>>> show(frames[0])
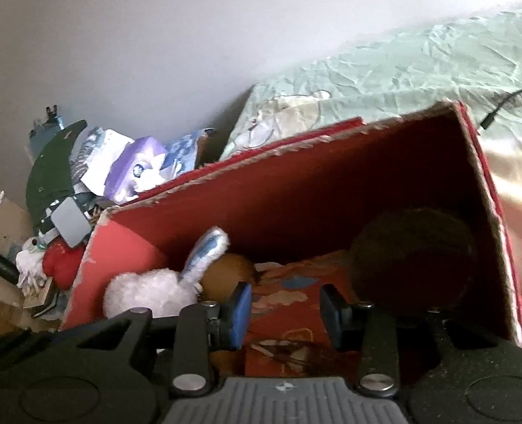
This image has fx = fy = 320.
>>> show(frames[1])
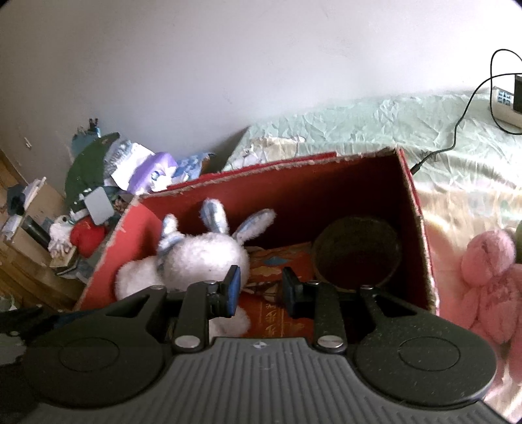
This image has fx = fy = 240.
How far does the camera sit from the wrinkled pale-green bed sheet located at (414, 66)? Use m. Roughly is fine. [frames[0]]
0.36 m.
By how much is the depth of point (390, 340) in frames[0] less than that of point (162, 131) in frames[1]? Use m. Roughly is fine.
0.64 m.
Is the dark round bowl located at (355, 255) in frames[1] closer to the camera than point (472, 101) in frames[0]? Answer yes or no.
Yes.
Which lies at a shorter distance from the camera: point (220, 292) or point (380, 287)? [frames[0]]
Point (380, 287).
